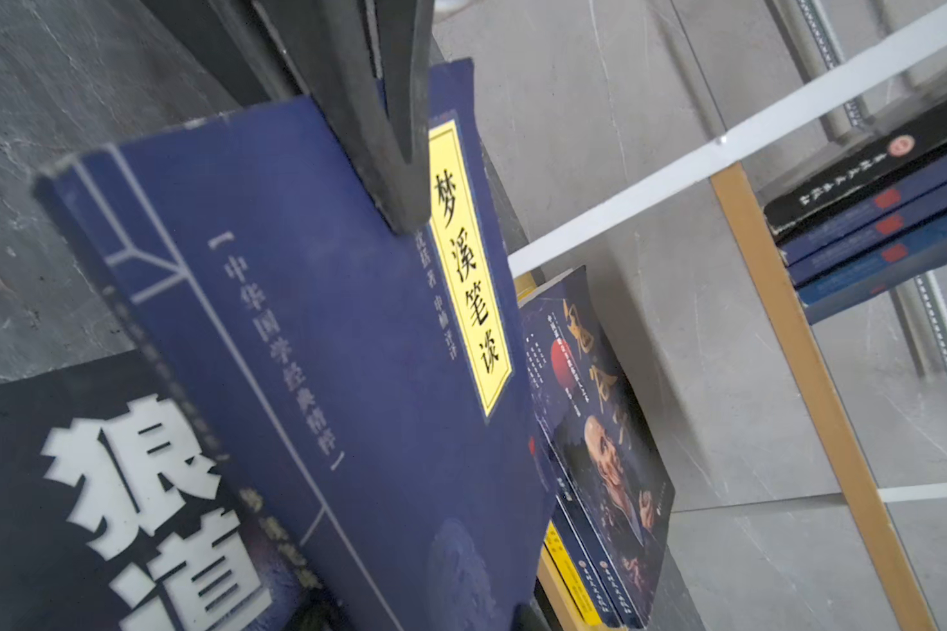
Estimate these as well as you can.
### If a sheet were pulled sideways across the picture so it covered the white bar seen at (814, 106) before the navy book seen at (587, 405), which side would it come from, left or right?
Right.

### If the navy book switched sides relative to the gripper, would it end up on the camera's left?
Yes.

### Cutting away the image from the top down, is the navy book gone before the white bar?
No.

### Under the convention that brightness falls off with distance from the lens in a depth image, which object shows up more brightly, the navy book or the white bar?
The white bar.

